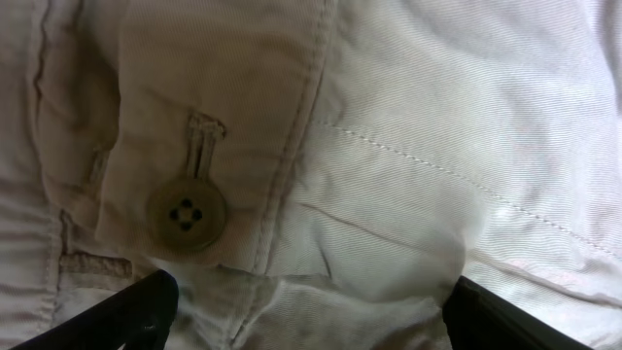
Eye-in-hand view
Q: Are the camera and the beige button at (187,214) separated by more than 4.6 centimetres? Answer yes or no.
A: yes
Q: depth from camera for the point at (495,319)
[cm]
A: In camera coordinates, the point at (495,319) has a depth of 7.0 centimetres.
Q: Please tell me the depth of the point at (226,192) as seen from the camera. [cm]
A: In this image, the depth of the point at (226,192) is roughly 9.4 centimetres.
